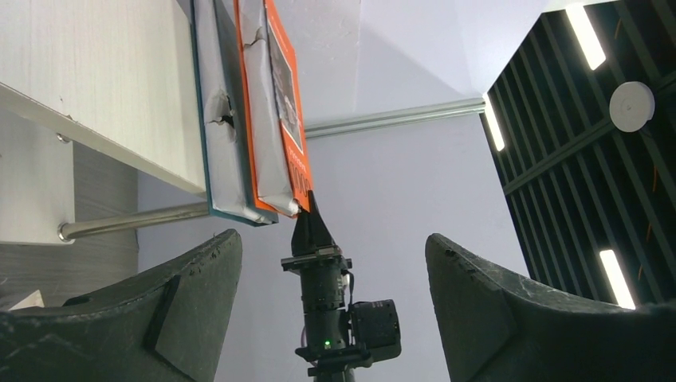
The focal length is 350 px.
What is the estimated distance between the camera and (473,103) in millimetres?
897

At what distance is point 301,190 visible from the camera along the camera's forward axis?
0.402 metres

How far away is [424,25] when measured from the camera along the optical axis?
0.621 metres

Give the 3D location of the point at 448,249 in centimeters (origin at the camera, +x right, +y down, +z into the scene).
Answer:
(3.8, 1.9, 11.6)

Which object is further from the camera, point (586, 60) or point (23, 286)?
point (586, 60)

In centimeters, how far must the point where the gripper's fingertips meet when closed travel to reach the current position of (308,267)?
30.7

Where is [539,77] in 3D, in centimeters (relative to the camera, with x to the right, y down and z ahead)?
(124.1, -71.2, 210.1)

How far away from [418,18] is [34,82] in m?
0.587

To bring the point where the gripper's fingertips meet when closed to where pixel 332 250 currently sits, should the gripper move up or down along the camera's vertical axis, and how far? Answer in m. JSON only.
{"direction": "down", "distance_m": 0.055}

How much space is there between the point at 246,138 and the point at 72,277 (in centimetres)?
46.8

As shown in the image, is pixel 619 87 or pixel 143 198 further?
pixel 619 87

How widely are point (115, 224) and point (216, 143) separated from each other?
0.909 ft

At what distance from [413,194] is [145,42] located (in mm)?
697

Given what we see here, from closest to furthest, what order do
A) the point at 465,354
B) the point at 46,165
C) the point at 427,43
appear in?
the point at 465,354 → the point at 46,165 → the point at 427,43

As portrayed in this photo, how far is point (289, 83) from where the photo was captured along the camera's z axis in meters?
0.433

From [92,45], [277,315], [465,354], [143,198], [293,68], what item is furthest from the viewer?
[143,198]

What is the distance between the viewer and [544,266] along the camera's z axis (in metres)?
2.347

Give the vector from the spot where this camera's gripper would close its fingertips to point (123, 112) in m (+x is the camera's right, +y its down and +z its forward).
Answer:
(-0.137, -0.070, 0.073)

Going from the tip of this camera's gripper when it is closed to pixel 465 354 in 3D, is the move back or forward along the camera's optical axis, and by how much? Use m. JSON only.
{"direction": "back", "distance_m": 0.049}

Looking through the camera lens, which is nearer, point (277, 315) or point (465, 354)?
point (465, 354)

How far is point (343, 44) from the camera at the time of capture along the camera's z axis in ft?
2.109

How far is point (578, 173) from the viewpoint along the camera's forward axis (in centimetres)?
193.3

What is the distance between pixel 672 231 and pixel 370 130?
151.4 centimetres

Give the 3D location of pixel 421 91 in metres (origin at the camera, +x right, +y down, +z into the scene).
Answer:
(0.203, -0.248, 0.834)

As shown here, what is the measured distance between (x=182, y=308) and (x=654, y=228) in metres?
2.072

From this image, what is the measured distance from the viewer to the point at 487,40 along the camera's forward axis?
681 mm

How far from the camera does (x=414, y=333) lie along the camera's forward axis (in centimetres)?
78.0
